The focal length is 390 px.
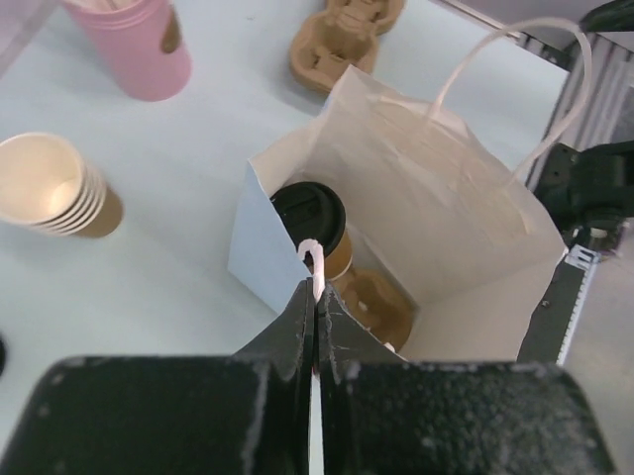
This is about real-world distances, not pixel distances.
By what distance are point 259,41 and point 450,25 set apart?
0.293 meters

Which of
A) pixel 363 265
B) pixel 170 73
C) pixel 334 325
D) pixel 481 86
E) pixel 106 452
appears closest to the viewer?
pixel 106 452

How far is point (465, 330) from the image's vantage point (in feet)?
1.092

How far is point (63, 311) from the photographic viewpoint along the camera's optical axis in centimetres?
45.9

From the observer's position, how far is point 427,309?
42.8 cm

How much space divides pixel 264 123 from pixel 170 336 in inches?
11.94

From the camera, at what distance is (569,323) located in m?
0.514

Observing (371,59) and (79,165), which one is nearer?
(79,165)

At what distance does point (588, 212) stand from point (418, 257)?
8.36 inches

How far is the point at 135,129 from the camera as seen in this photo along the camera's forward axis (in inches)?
20.11

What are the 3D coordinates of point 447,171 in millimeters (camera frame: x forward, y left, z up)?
(301, -99, 54)

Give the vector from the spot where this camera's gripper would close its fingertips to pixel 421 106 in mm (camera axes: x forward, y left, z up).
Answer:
(132, -75, 115)

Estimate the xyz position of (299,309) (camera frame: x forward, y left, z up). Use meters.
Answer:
(0.108, 0.006, -0.019)

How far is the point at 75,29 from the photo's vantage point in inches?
20.93

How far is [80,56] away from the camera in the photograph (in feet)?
1.718

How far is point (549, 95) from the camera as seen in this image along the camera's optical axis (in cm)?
58.2

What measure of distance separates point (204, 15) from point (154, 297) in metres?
0.404

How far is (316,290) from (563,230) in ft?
1.625

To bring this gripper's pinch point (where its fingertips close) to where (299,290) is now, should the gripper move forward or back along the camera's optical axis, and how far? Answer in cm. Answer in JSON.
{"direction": "back", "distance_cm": 2.3}

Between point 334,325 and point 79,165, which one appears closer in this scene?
point 334,325

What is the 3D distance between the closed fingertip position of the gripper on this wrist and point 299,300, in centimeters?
3.3

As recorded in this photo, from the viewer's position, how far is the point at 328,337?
0.088 m

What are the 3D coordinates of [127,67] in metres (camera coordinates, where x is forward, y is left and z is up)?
(0.453, 0.228, 0.204)

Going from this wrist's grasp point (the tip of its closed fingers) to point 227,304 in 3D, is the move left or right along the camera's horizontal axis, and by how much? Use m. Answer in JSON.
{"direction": "left", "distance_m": 0.114}

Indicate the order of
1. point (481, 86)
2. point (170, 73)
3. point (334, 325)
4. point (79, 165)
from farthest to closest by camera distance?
1. point (481, 86)
2. point (170, 73)
3. point (79, 165)
4. point (334, 325)

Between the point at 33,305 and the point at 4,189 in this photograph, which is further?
the point at 33,305
